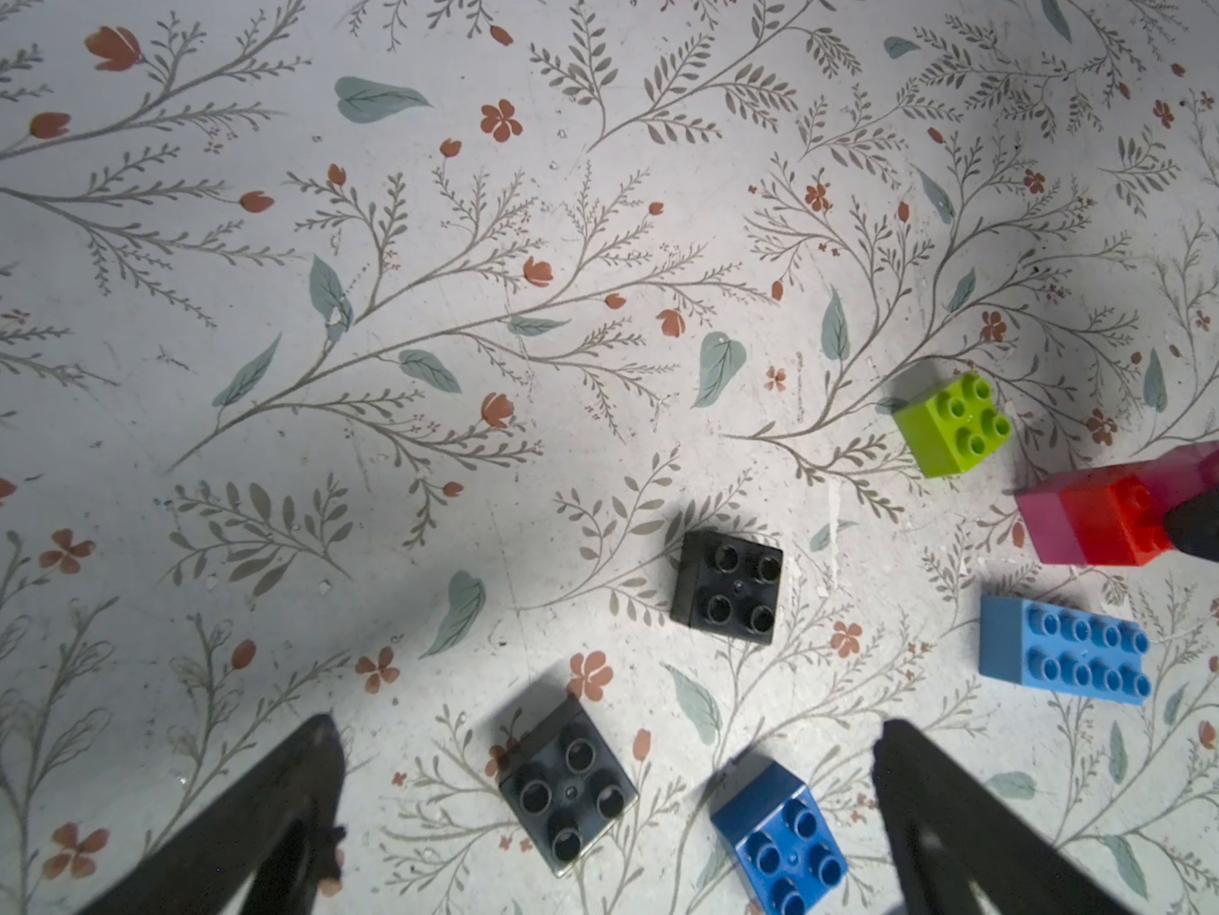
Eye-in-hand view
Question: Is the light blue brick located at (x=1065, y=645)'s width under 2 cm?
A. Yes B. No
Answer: B

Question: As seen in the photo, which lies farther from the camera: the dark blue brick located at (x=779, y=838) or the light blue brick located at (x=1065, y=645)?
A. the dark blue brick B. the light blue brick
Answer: B

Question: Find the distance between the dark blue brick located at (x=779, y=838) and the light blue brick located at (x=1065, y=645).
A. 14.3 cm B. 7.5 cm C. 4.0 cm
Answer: A

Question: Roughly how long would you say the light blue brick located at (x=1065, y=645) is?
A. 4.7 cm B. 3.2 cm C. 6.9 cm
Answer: C

